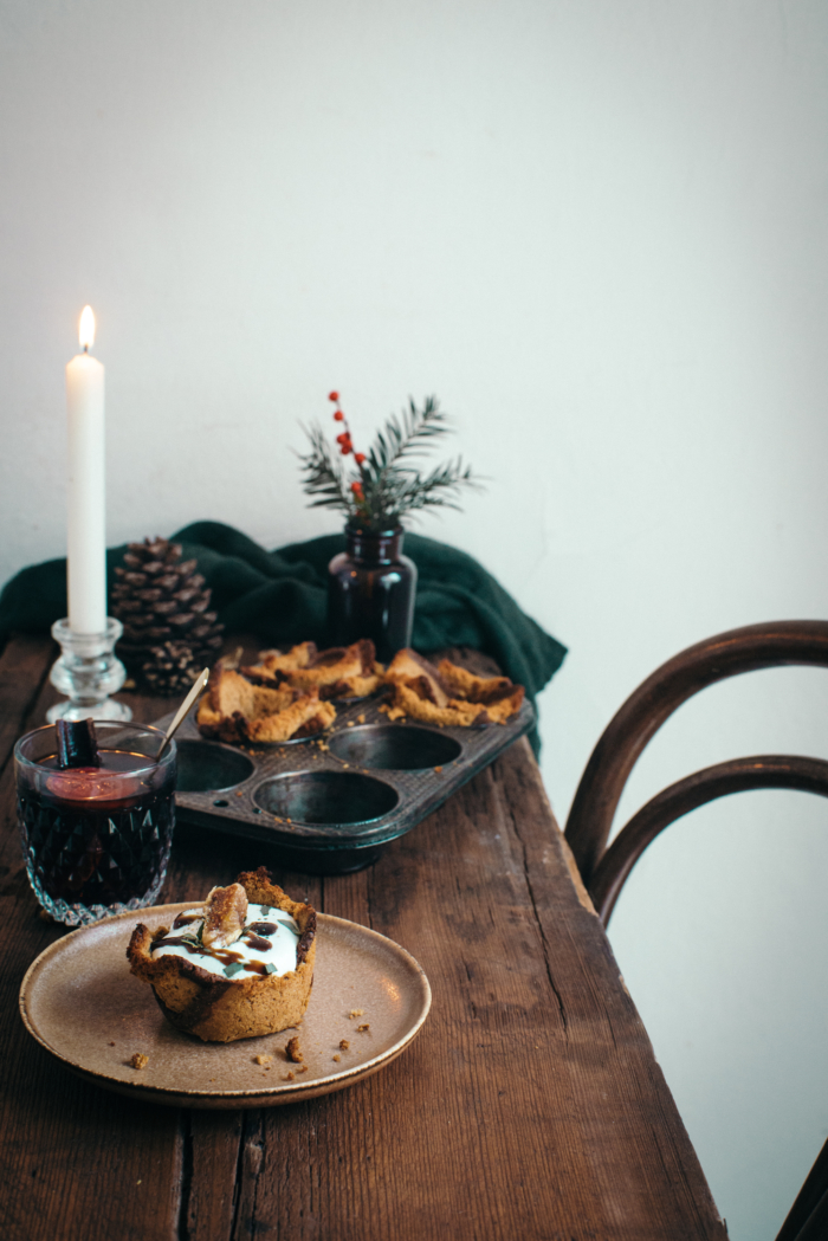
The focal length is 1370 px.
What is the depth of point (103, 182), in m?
1.281
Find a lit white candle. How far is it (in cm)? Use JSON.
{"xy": [85, 488], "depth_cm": 94.5}
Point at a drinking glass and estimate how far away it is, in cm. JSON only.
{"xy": [97, 821], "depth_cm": 72.2}
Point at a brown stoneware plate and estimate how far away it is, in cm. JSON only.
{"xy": [221, 1073], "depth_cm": 62.0}
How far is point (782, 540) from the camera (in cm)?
148.3
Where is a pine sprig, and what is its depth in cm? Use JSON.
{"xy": [385, 470], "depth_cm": 108.4}
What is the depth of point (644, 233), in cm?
139.3
